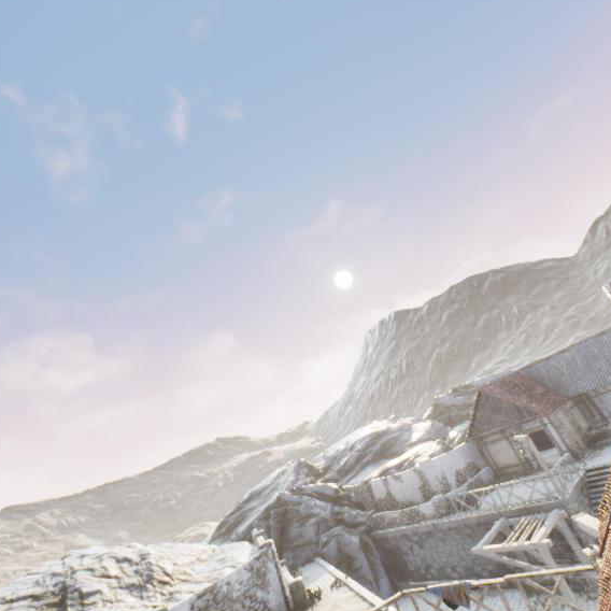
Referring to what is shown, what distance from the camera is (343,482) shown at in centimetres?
3448

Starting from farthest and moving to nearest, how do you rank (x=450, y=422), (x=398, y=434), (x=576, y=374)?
(x=450, y=422), (x=398, y=434), (x=576, y=374)

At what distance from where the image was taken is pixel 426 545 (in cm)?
2199

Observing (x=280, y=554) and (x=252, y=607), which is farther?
(x=280, y=554)

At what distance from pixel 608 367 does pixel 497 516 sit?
13595 millimetres

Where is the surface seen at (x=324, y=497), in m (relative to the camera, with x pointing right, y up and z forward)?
(1.59, -15.77, 28.68)

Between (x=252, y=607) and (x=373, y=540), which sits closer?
(x=252, y=607)

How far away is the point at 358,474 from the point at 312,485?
6.91 m

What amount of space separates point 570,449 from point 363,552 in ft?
49.0

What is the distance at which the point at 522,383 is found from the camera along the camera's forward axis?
1038 inches

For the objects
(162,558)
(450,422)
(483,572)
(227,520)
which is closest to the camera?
(483,572)

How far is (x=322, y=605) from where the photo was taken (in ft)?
55.0

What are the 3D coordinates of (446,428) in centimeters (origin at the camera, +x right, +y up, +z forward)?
(1617, -1407, 3935)

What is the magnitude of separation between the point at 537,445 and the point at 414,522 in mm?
12482

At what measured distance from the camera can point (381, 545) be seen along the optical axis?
2473 centimetres

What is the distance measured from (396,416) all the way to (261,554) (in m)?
29.9

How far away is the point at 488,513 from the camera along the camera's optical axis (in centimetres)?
1901

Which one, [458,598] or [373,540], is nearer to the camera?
[458,598]

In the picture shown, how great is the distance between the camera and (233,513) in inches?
1421

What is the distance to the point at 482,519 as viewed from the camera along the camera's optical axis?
19276 millimetres

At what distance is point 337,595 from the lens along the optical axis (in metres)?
17.1

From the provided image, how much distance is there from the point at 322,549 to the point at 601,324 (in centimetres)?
7497

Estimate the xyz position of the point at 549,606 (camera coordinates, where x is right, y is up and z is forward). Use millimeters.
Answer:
(6336, -7808, 9060)
